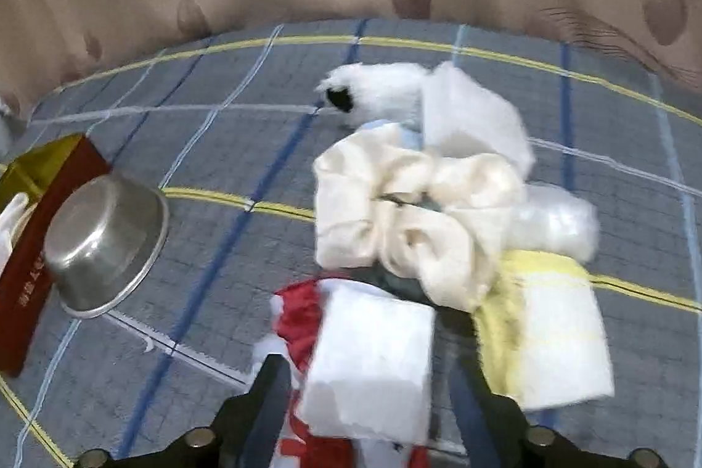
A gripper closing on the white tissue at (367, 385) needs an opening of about 1.9 inches.
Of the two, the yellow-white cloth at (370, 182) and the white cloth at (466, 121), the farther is the white cloth.
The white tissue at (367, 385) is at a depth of 5.7 inches.
